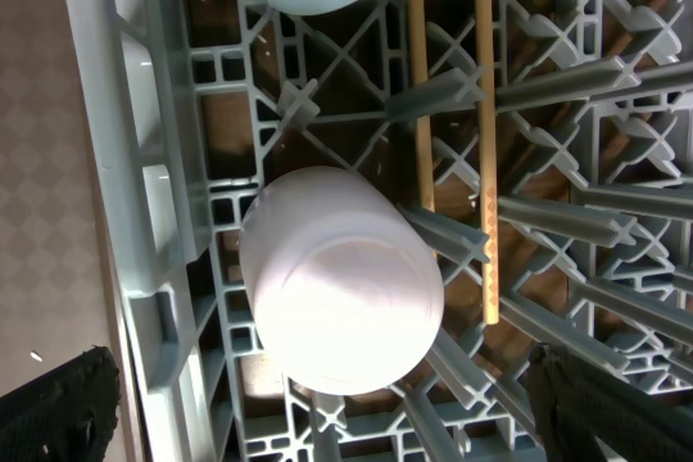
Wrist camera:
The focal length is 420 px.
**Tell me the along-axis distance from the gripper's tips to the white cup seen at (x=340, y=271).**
2.9 centimetres

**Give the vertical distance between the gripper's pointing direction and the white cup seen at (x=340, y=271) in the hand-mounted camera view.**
1.2 centimetres up

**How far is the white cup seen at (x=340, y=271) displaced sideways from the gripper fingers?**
0.8 centimetres to the right

